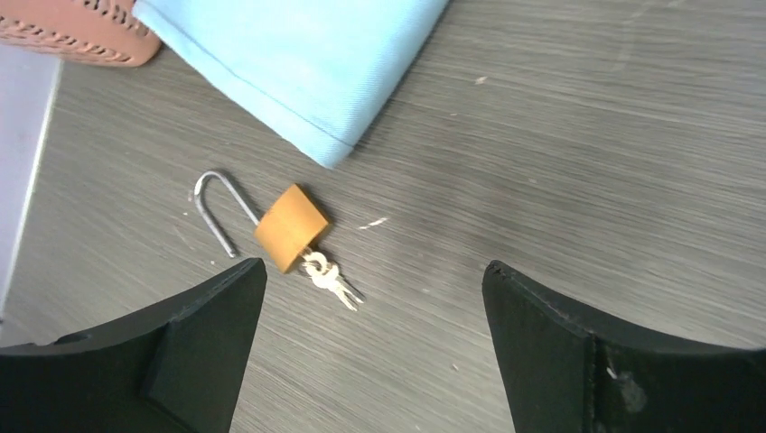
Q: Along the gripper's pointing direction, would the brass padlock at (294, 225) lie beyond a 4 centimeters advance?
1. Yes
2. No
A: 1
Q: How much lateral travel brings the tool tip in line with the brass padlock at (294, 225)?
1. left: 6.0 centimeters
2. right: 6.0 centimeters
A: 1
